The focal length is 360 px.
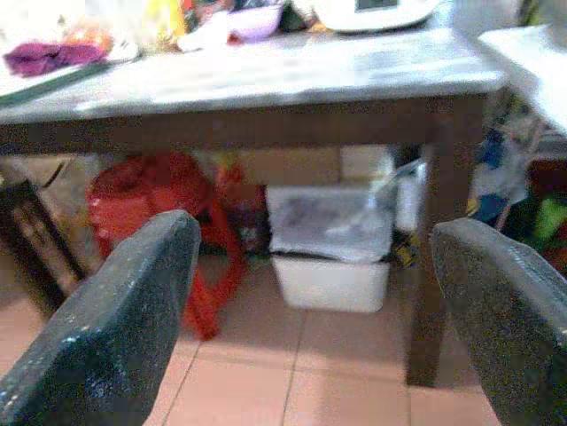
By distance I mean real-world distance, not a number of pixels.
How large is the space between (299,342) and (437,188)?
0.628 m

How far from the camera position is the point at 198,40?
957mm

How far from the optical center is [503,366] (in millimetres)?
71

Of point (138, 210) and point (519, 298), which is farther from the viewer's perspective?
point (138, 210)

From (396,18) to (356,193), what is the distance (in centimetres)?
47.9

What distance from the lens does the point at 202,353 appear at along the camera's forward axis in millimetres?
1007

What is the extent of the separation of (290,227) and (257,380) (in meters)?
0.402

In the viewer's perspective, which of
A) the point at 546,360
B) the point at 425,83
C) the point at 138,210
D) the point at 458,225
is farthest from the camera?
the point at 138,210

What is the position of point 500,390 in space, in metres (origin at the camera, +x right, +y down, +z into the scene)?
(0.044, 0.037, 0.073)

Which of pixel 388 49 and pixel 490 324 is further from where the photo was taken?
pixel 388 49

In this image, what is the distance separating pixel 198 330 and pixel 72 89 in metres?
0.671

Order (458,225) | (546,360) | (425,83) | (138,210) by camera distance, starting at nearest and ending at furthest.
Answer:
1. (546,360)
2. (458,225)
3. (425,83)
4. (138,210)

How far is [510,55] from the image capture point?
0.522m

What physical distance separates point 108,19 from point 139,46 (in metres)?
0.223

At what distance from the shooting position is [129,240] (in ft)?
0.254

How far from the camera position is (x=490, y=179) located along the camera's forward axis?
2.609 feet

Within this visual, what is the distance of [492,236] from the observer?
0.082 m

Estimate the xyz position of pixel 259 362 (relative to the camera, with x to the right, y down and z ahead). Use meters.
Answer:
(-0.064, 0.408, 0.961)

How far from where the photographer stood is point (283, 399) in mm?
876

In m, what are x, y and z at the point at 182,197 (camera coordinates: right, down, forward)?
(-0.247, -0.028, 0.881)

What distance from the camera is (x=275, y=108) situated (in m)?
0.516

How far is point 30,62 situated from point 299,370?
3.064ft

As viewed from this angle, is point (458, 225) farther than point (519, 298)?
Yes
